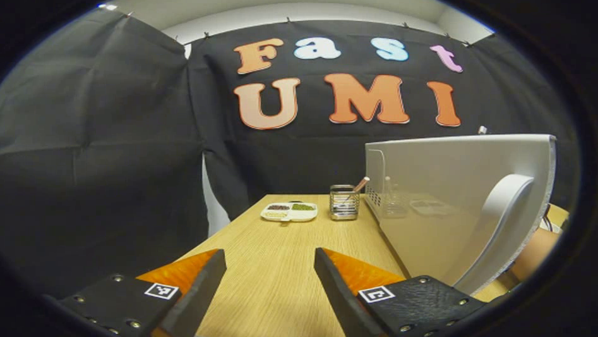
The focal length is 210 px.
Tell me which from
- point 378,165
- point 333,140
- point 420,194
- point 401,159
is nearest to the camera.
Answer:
point 420,194

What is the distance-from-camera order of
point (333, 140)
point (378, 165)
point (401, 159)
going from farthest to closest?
point (333, 140) → point (378, 165) → point (401, 159)

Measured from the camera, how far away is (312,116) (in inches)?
35.57

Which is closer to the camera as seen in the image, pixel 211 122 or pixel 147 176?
pixel 147 176

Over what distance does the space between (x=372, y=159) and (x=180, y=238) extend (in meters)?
0.933

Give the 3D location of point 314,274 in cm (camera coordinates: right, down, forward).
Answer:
(3.1, 19.1, 28.1)

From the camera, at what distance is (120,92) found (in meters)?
0.531

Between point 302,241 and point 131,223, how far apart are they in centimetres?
67.1

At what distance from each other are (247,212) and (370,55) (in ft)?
3.321

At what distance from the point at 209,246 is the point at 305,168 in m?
0.653

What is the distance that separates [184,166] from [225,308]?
880mm

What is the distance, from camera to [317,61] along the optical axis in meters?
0.879

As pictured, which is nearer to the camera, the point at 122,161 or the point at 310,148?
the point at 122,161

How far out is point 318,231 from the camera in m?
0.469

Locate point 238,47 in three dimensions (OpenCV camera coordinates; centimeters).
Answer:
(-32.0, -81.4, 94.5)

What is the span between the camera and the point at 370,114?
2.835 feet

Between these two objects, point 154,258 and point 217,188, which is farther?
point 217,188

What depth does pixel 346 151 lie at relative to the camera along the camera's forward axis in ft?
2.979

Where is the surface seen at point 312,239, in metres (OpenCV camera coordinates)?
(0.033, 0.177, 0.420)

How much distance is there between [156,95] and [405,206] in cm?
108.2

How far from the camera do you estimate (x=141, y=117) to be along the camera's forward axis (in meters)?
0.648

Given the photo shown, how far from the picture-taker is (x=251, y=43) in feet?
3.075

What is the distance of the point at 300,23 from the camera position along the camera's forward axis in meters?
0.895
